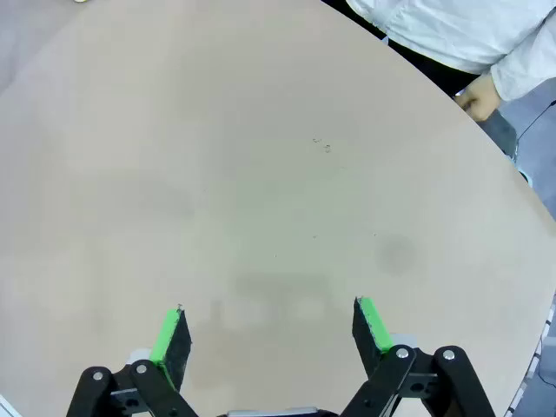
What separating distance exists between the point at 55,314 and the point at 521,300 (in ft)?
1.765

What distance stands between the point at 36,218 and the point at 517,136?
185.6 cm

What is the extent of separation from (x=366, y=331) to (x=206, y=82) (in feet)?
0.878

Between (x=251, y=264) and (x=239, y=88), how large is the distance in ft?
0.560

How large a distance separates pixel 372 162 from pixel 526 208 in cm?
26.7

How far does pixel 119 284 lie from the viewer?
9.36 inches

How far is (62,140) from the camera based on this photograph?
0.248 meters

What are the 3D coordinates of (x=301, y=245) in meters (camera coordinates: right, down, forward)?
(0.021, 0.027, 0.274)

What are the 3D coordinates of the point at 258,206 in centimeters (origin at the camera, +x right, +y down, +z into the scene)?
(-1.7, -0.7, 27.3)

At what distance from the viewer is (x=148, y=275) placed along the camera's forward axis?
24.4 centimetres

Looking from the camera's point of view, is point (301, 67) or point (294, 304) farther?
point (301, 67)

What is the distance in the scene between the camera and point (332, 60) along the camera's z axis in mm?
319

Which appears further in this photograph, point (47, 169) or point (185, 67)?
point (185, 67)

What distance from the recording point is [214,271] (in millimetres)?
256

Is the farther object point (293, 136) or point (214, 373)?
point (293, 136)

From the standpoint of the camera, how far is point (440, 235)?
0.305m

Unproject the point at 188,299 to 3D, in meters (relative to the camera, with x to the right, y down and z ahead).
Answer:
(-0.075, 0.070, 0.247)

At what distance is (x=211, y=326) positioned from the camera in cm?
24.7

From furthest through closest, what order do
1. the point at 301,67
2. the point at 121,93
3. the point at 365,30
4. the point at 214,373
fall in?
the point at 365,30 > the point at 301,67 > the point at 121,93 > the point at 214,373

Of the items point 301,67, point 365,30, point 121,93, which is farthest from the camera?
point 365,30

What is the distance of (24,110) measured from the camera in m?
0.243

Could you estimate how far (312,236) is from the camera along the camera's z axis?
0.909ft

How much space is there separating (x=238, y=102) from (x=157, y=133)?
0.083m
